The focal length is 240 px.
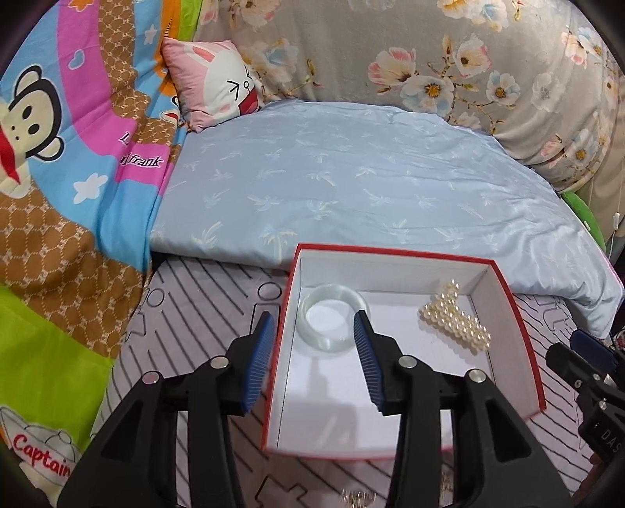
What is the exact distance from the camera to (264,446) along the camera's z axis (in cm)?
10.4

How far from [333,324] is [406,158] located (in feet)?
1.41

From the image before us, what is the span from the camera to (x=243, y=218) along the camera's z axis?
0.970 feet

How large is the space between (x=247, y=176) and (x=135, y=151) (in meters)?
0.25

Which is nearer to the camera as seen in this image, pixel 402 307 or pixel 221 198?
pixel 402 307

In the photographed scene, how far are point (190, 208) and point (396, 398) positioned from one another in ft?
1.10

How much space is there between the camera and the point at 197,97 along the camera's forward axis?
0.54 metres

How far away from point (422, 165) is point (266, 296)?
43.6 centimetres

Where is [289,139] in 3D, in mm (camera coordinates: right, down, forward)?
(-54, -266, 514)

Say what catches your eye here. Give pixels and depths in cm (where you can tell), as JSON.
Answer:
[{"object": "light blue quilt", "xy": [352, 188], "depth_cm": 36.5}, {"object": "pink bunny pillow", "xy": [219, 88], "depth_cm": 56.7}, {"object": "colourful cartoon blanket", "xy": [59, 176]}, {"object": "pearl bracelet", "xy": [455, 321]}, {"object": "floral cover", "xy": [469, 59]}, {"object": "pale green jade bangle", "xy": [332, 321]}]

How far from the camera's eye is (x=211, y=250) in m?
0.27

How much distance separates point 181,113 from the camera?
56.0 cm

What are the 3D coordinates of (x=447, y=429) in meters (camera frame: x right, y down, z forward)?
(0.122, 0.159, 0.149)

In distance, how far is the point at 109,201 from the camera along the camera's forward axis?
0.26m

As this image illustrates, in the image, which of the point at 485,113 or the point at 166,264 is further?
the point at 485,113

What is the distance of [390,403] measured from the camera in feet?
0.20

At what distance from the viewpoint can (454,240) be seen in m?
0.29

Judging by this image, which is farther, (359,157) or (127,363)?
(359,157)
